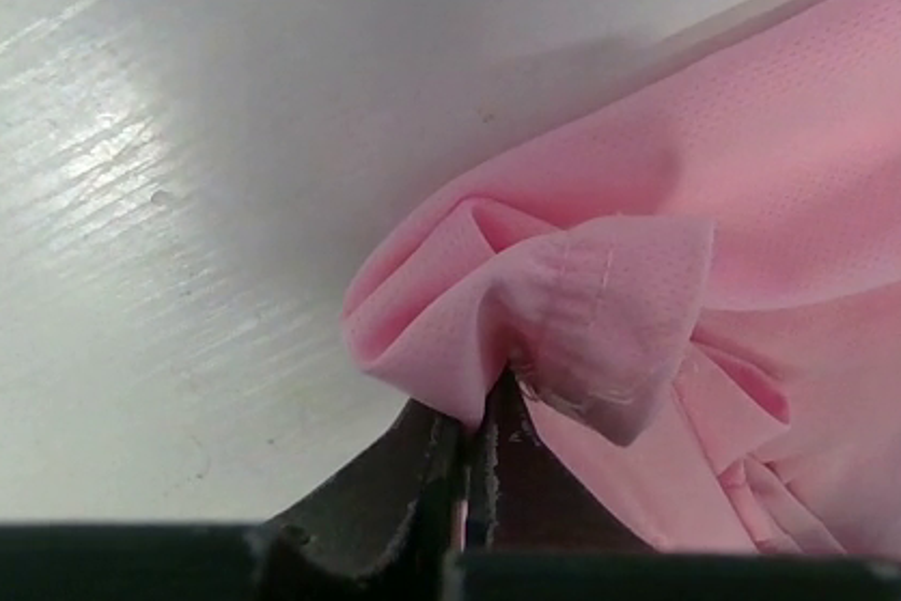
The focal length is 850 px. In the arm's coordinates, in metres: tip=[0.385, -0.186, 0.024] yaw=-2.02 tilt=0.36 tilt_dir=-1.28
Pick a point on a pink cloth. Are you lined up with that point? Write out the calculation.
Pink cloth: at (863, 276)
Going straight down, the gripper lands at: (466, 346)
Error right in the image ≈ 0.077 m
Error up in the image ≈ 0.008 m
Image right, in the arm's axes = (cos(yaw), sin(yaw)) = (cos(-2.02), sin(-2.02)) = (-0.434, -0.901)
Image up, in the arm's axes = (-sin(yaw), cos(yaw)) = (0.901, -0.434)
Move = error right · image right + error up · image up = 0.077 · (-0.434, -0.901) + 0.008 · (0.901, -0.434) = (-0.026, -0.073) m
Target = tip + move = (0.385, -0.186) + (-0.026, -0.073) = (0.359, -0.259) m
Length of the move = √((-0.026)² + (-0.073)²) = 0.077 m
Lined up (within 0.02 m)? 0.077 ≥ 0.02, so no
